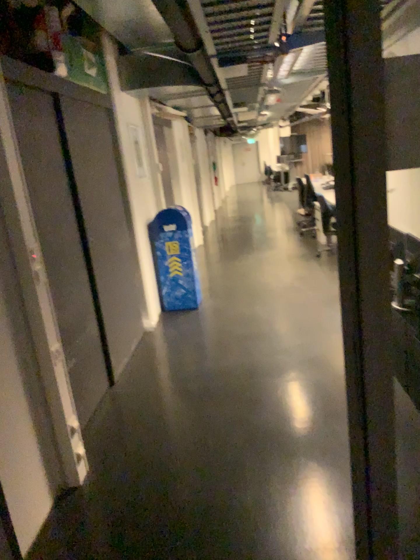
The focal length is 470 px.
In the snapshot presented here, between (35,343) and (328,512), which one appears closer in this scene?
(328,512)

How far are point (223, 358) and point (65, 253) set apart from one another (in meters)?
1.47

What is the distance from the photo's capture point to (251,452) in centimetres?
244

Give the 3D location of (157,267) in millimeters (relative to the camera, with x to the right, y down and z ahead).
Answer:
(-536, -73, 4871)

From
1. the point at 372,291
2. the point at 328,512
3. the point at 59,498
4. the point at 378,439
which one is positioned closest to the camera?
the point at 372,291

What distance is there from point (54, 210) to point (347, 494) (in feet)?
6.98

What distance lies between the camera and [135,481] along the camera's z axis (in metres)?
2.33

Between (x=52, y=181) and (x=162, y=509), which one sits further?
(x=52, y=181)

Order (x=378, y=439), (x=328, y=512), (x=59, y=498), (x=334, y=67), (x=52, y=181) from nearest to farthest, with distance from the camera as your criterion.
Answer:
(x=334, y=67) < (x=378, y=439) < (x=328, y=512) < (x=59, y=498) < (x=52, y=181)

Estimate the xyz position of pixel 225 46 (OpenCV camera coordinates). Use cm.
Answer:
(9, -119, 244)

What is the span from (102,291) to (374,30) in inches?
109

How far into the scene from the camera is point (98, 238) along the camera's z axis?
3367mm

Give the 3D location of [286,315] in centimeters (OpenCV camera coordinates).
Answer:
(71, 38, 430)

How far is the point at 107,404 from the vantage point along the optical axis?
3.08 metres

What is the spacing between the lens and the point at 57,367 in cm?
223

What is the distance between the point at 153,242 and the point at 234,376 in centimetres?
201

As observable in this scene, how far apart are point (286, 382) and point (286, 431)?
0.56 meters

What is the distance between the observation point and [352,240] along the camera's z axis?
958 millimetres

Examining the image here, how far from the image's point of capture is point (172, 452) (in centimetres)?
252

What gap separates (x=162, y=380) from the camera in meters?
3.39

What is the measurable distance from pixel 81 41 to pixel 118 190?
114 centimetres

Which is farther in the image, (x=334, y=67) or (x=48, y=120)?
(x=48, y=120)

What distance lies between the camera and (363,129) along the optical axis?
0.88m
